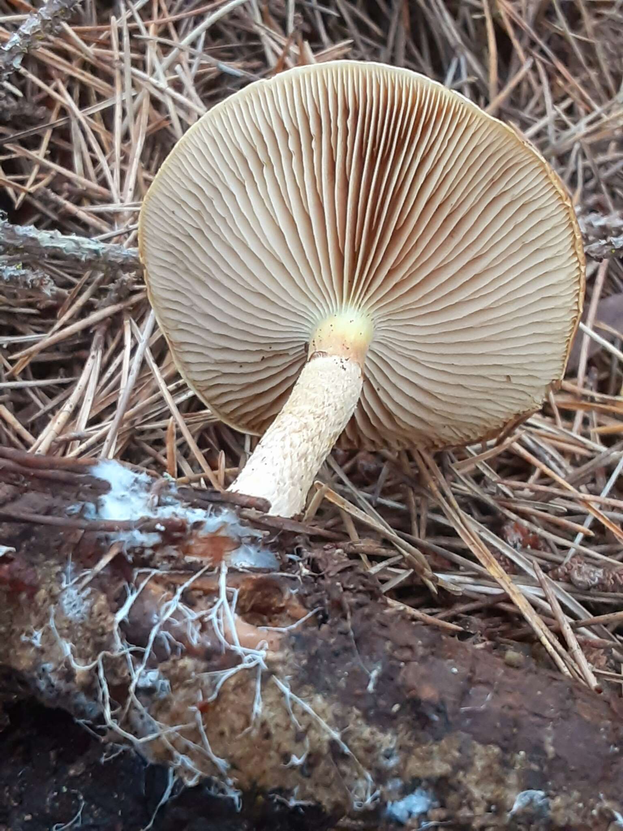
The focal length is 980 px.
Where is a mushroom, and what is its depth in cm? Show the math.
Pixel: (358, 268)
Opposite edges: (139, 237), (581, 301)
Span in the image = √((581 − 139)² + (301 − 237)²) = 447 px
Physical span ≈ 6.7 cm
Distance from the camera = focal length × physical span / span in the image = 980 × 6.7 / 447 = 14.7 cm
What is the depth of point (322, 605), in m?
0.116
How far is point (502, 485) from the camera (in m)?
0.162
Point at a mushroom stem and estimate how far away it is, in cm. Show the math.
Pixel: (302, 435)
Opposite edges: (264, 498), (347, 358)
Span in the image = √((347 − 264)² + (498 − 358)²) = 163 px
Physical span ≈ 2.3 cm
Distance from the camera = focal length × physical span / span in the image = 980 × 2.3 / 163 = 13.8 cm
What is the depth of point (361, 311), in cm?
15.5
